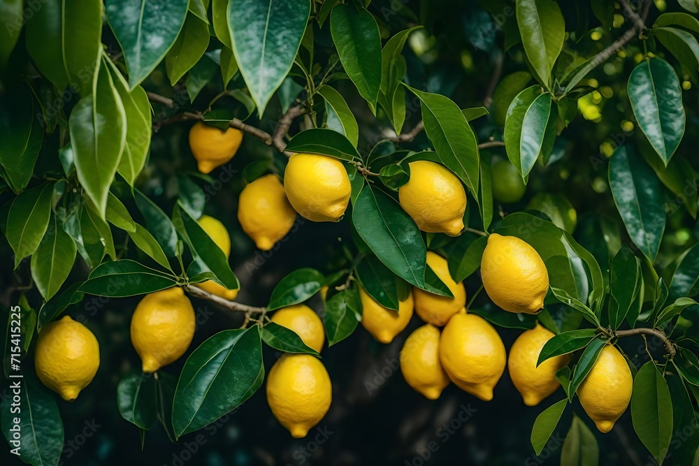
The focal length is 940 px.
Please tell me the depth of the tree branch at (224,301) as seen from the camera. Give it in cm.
99.4 cm.
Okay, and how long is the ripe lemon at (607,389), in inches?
3.3 in.
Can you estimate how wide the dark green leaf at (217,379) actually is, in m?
0.070 m.
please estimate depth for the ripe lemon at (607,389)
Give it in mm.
907 mm.
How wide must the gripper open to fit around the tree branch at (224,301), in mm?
7 mm.
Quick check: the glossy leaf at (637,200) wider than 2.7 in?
No.
